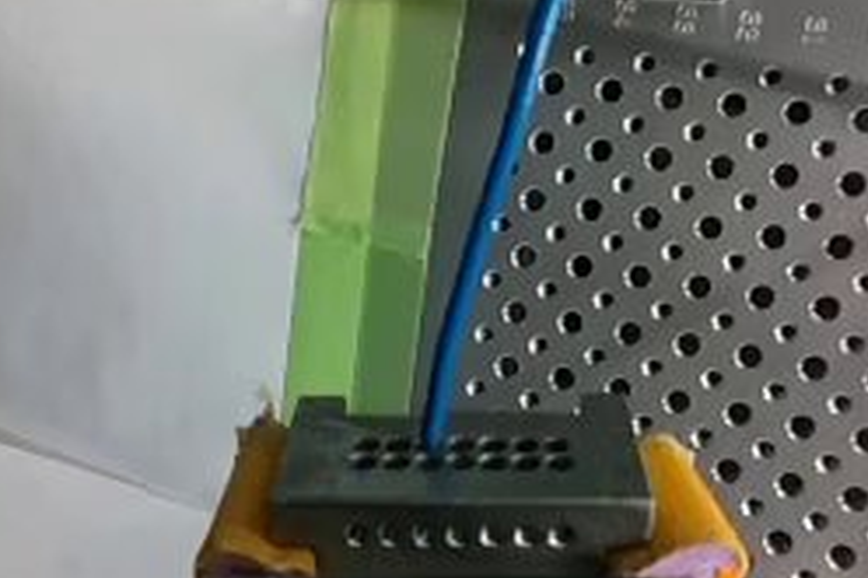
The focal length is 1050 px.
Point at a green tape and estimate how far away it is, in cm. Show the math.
Position in the image: (397, 15)
Opposite edges: (309, 184), (434, 198)
Span in the image = sqrt((434 - 309)**2 + (198 - 184)**2) = 126 px
Physical span ~ 4.8 cm
Distance = focal length * physical span / span in the image = 1050 * 4.8 / 126 = 40.0 cm
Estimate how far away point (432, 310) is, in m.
0.380
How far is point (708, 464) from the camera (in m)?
0.358
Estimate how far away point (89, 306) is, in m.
0.426
